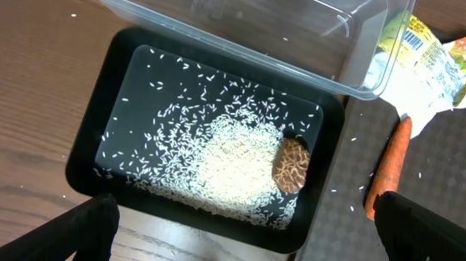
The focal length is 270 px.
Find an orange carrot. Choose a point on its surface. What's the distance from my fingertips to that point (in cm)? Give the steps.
Where the fingertips would meet: at (245, 206), depth ≈ 9.5 cm
Orange carrot: at (390, 169), depth ≈ 33.3 cm
Ahead = object depth - fingertip depth = 33.3 - 9.5 = 23.8 cm
Right of the fingertips ≈ 17.5 cm
Down from the fingertips ≈ 3.9 cm
Distance = √(ahead² + right² + down²) = √(23.8² + 17.5² + 3.9²) = 29.8 cm
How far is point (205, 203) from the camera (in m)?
0.33
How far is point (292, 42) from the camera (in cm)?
34.4
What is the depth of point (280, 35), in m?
0.34
